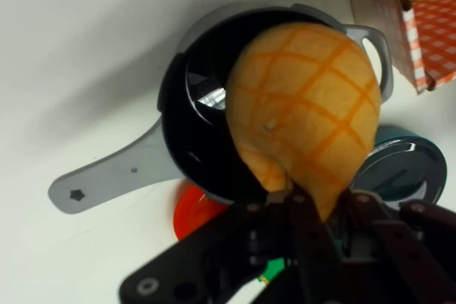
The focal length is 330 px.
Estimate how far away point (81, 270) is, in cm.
29.5
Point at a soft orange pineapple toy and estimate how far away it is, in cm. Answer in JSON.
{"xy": [303, 91], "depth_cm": 13.3}
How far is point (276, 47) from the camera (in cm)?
14.2
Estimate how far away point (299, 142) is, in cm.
13.4
